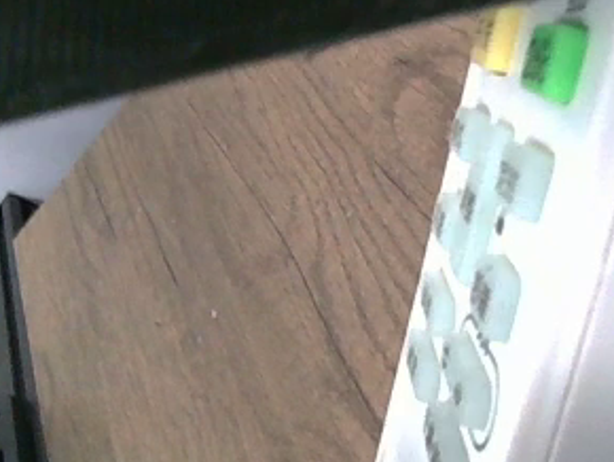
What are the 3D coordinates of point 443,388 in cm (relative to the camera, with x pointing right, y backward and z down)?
(1.3, -8.0, 1.5)

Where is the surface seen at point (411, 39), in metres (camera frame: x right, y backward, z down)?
(0.050, -0.388, -0.090)

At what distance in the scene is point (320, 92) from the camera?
1.387 ft

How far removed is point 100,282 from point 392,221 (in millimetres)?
220

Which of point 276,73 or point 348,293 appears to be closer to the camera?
point 348,293

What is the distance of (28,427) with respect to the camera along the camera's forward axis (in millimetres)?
479

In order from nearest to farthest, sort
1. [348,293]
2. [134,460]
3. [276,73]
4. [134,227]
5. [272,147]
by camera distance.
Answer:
[348,293] < [134,460] < [272,147] < [276,73] < [134,227]

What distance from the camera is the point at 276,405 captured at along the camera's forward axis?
0.347 m

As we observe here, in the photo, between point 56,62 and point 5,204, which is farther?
point 5,204

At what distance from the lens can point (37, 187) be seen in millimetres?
667

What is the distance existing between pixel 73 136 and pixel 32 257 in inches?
4.56

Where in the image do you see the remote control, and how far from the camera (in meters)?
(562,374), 0.060 meters

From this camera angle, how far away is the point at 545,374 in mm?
60

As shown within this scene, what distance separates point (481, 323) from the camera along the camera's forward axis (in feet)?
0.235

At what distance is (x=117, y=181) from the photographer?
21.23 inches

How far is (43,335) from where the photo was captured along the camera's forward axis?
20.44 inches

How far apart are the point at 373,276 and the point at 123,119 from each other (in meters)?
0.291

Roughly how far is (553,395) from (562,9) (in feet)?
0.096
